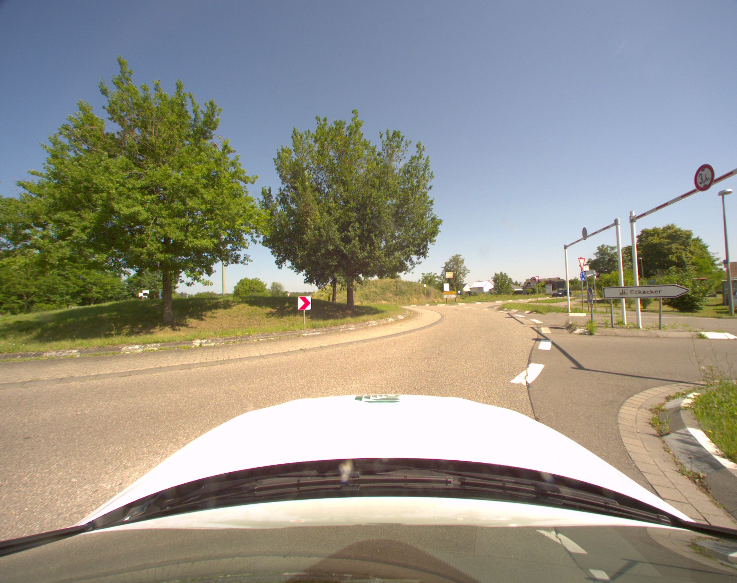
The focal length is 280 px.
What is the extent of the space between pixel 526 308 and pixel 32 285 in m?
46.0

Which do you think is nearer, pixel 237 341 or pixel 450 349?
pixel 450 349

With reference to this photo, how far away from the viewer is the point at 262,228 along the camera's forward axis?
41.4 ft

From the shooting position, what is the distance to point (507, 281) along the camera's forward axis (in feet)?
206

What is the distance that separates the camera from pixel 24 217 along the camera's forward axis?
824 centimetres

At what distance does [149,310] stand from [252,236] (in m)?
5.62

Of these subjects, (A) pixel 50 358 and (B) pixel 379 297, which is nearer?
(A) pixel 50 358

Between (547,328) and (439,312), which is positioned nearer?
(547,328)

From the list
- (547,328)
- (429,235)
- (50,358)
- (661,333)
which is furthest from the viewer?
(429,235)

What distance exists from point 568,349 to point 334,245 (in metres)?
8.87

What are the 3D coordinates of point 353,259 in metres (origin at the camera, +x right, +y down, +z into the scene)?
(-0.99, -1.45, 13.29)

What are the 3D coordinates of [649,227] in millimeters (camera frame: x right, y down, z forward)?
(48016, -10690, 48056)

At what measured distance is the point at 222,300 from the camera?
14.0 meters

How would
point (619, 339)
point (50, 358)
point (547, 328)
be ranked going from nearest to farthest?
point (50, 358) < point (619, 339) < point (547, 328)

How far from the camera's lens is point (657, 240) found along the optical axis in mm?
45769

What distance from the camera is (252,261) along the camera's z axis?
11938mm

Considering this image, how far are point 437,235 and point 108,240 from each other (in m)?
13.3

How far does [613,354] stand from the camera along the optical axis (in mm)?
6201

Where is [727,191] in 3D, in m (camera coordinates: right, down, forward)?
(17.25, -4.73, 13.43)

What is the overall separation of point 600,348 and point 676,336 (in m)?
3.69

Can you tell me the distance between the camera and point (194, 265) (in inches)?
397

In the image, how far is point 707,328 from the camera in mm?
9520

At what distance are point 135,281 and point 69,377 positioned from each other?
7625 cm
